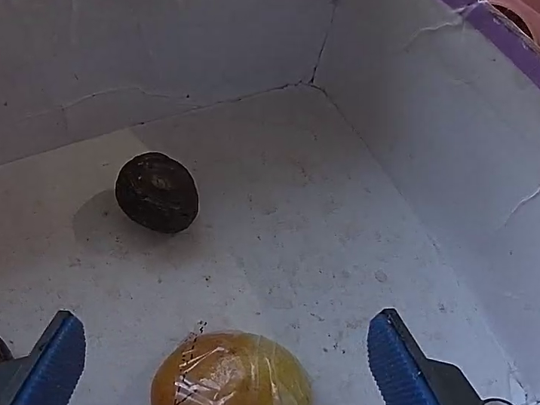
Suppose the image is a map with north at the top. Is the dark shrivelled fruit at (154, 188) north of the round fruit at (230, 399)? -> yes
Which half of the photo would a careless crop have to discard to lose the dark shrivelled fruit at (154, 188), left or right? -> left
